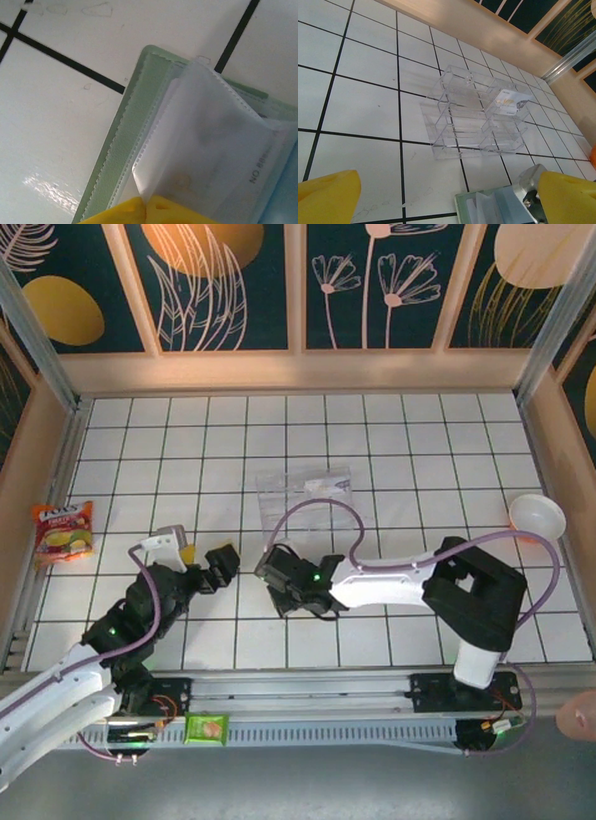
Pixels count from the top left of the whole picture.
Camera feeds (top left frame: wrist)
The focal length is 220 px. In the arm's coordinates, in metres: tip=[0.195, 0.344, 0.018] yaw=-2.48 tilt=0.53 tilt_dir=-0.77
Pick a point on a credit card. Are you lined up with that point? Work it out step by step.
Credit card: pixel (257, 170)
Going straight down, the gripper lands at: (145, 203)
Error right in the image ≈ 0.049 m
Error up in the image ≈ 0.016 m
Image right, in the arm's axes = (cos(yaw), sin(yaw)) = (cos(-2.48), sin(-2.48)) = (-0.789, -0.614)
Image up, in the arm's axes = (-sin(yaw), cos(yaw)) = (0.614, -0.789)
Move = error right × image right + error up × image up = 0.049 × (-0.789, -0.614) + 0.016 × (0.614, -0.789) = (-0.029, -0.043) m
Goal = tip + move = (0.195, 0.344) + (-0.029, -0.043) = (0.166, 0.301) m
Distance to move = √((-0.029)² + (-0.043)²) = 0.052 m
Lined up (within 0.02 m)? 0.052 ≥ 0.02, so no
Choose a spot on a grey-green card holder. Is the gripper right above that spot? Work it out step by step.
Grey-green card holder: pixel (120, 132)
Going straight down, the gripper lands at: (145, 203)
Error right in the image ≈ -0.011 m
Error up in the image ≈ 0.034 m
Image right, in the arm's axes = (cos(yaw), sin(yaw)) = (cos(-2.48), sin(-2.48)) = (-0.789, -0.614)
Image up, in the arm's axes = (-sin(yaw), cos(yaw)) = (0.614, -0.789)
Move = error right × image right + error up × image up = -0.011 × (-0.789, -0.614) + 0.034 × (0.614, -0.789) = (0.030, -0.020) m
Goal = tip + move = (0.195, 0.344) + (0.030, -0.020) = (0.225, 0.324) m
Distance to move = √(0.030² + (-0.020)²) = 0.036 m
Lined up (within 0.02 m)? 0.036 ≥ 0.02, so no
